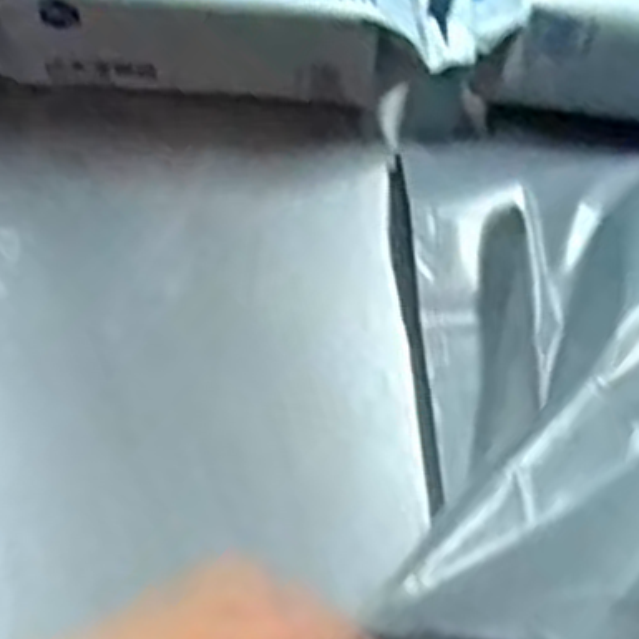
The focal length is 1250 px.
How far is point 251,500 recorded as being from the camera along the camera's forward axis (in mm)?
469

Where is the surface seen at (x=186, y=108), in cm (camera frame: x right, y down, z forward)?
(-5.9, -9.4, 55.3)

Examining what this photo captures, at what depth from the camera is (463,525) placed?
15.66 inches

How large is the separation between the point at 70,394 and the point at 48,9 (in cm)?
15.9

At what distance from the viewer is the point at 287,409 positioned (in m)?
0.480

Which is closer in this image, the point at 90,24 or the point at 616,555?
the point at 616,555

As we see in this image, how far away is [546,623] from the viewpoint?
1.182 ft

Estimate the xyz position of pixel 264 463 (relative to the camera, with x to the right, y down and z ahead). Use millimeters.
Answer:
(-21, 54, 473)

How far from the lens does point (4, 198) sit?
1.676 feet

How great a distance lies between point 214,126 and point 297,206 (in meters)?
0.062

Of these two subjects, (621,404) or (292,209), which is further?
(292,209)

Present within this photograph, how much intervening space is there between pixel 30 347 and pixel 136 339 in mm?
41

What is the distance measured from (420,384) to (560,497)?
10.4cm

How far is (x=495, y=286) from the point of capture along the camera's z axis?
19.54 inches

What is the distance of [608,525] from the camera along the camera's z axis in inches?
14.76

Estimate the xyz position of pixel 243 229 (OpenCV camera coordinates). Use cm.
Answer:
(-3.1, -3.7, 51.2)

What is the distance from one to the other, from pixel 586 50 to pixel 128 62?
195 mm

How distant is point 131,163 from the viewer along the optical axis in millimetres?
533

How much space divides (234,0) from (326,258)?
0.111 meters

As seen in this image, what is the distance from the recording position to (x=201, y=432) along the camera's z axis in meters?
0.477

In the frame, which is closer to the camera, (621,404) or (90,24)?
(621,404)
